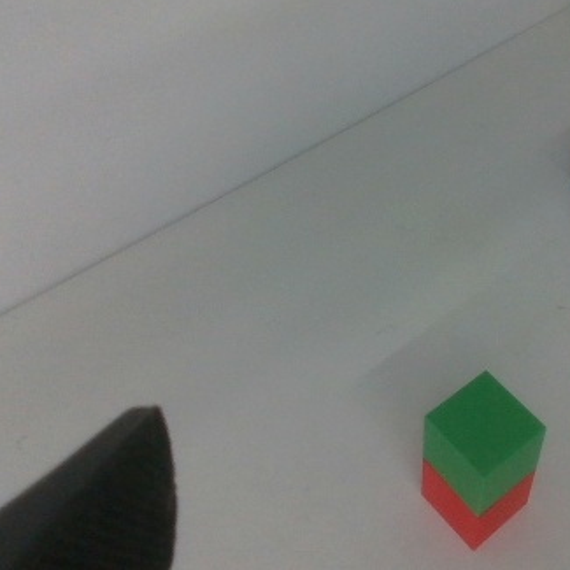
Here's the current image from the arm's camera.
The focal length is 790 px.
### Please say if the green cube is on the left or right of the tool.
A) left B) right
B

### fingertips to the green cube, forward component along the tool axis only?
A) 51.8 centimeters B) 14.1 centimeters C) 99.3 centimeters D) 27.0 centimeters
D

